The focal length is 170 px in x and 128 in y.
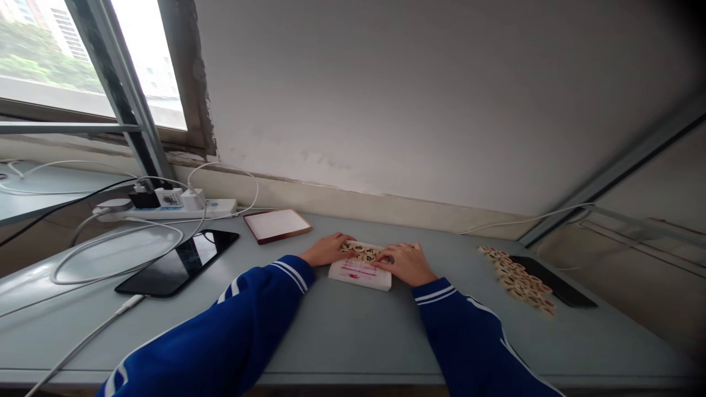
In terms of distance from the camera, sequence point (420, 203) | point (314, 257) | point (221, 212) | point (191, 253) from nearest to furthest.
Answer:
point (314, 257) → point (221, 212) → point (420, 203) → point (191, 253)

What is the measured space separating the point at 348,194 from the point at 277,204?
0.209 m

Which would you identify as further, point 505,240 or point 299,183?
point 505,240

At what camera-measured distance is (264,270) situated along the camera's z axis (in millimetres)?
258

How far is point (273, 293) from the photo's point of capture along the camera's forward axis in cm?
23.2

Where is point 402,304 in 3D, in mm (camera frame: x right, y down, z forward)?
(90, 247, 312)

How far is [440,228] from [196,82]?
778mm

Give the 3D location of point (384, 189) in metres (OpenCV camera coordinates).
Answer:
(0.092, -0.041, 0.495)

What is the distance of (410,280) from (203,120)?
0.608 m

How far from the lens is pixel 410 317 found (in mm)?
305

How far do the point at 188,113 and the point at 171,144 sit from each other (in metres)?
0.111

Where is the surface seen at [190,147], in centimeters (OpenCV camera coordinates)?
(-39.6, -17.0, 42.4)

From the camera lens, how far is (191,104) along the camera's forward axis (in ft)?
1.204

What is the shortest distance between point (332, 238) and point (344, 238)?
26 mm

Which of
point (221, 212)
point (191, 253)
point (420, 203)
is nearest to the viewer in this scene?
point (221, 212)

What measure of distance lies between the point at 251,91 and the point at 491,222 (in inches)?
32.51

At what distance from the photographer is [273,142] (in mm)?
418

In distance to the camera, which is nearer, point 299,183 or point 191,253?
point 299,183

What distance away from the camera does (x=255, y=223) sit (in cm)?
42.4

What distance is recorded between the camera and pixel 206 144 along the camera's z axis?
415mm

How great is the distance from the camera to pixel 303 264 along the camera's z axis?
28.8cm

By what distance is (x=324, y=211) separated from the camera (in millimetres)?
524

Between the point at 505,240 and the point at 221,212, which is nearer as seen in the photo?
the point at 221,212
